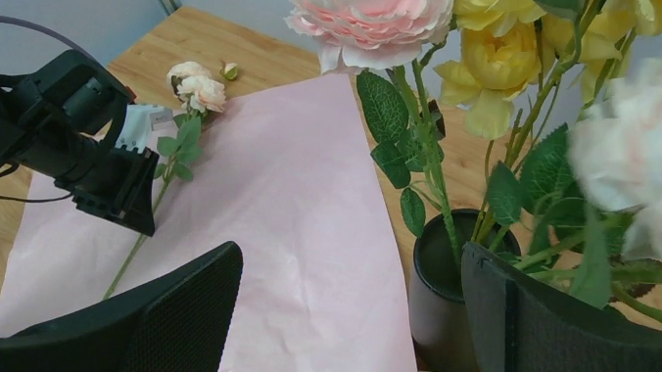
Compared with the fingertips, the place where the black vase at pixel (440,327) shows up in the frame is lower.
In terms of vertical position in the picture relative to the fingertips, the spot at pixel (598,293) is further down.
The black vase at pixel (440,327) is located 8.0 inches from the end effector's fingertips.
